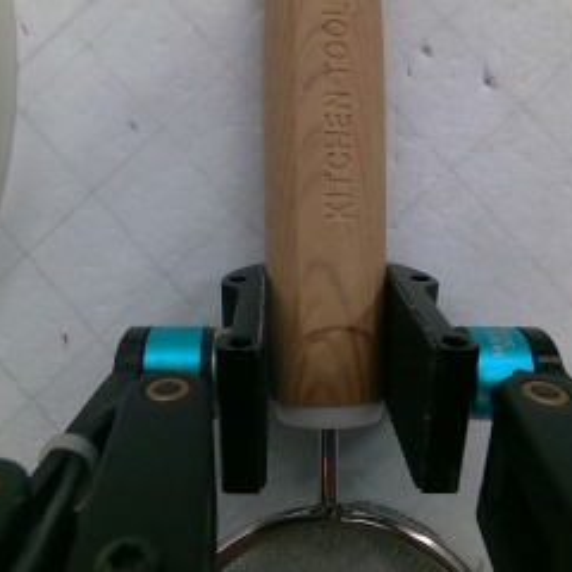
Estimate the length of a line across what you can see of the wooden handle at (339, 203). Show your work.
True size ≈ 1.9 cm
Opposite edges: (268, 203), (382, 203)
Size in pixels = 382 - 268 = 114 px
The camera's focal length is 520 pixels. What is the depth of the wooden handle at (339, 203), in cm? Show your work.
Depth = focal length · true size / size in pixels = 520 · 1.9 / 114 = 8.7 cm
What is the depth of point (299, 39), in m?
0.082
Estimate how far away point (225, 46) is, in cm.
11.0
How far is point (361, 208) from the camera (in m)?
0.083
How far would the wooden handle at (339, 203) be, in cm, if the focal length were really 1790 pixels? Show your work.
Depth = focal length · true size / size in pixels = 1790 · 1.9 / 114 = 29.8 cm
